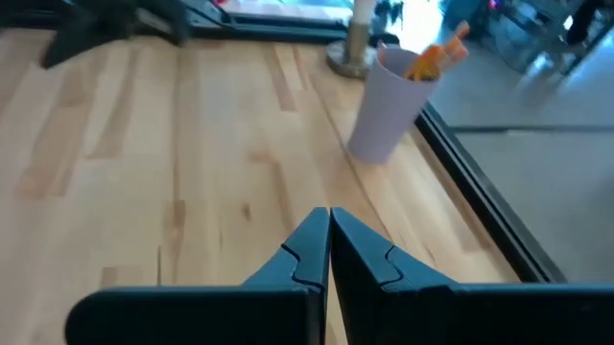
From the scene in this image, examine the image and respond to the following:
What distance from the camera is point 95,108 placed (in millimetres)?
387

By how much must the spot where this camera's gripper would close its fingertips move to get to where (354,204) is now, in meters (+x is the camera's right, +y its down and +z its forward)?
(0.046, 0.022, 0.251)

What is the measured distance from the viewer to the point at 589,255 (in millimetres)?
1499

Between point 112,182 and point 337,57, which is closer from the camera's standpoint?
point 112,182

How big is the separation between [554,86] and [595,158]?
0.97 m

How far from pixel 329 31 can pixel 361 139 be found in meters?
0.33

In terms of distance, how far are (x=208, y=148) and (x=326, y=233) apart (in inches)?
12.67

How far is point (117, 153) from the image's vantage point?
0.35 meters

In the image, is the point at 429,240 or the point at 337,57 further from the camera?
the point at 337,57

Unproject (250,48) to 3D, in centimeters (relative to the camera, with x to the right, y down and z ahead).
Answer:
(-9.7, -21.6, 55.6)

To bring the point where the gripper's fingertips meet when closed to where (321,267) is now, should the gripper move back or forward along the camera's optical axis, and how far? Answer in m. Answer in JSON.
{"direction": "back", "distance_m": 0.045}

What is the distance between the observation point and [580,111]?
2.50m

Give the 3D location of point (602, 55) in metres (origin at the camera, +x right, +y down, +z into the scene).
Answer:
(3.288, -1.262, 3.422)

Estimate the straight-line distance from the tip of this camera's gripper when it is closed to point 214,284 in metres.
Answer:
0.20

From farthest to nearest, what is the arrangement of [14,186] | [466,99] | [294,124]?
1. [466,99]
2. [294,124]
3. [14,186]

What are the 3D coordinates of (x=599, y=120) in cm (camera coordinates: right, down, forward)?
(233.0, -38.6, 244.4)

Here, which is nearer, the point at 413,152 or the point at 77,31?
the point at 77,31

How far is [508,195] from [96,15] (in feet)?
6.39

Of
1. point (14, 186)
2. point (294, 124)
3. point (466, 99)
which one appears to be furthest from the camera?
point (466, 99)

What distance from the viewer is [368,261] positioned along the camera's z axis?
0.219 feet

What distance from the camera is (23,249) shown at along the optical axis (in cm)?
26.2

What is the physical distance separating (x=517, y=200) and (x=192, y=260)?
6.155 ft

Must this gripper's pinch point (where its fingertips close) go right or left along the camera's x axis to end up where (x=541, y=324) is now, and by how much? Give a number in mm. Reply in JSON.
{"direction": "right", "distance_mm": 17}

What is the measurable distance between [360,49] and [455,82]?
89.67 inches

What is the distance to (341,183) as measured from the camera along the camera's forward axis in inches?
14.88

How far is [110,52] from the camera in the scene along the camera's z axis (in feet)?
1.55

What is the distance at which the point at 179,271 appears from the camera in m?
0.27
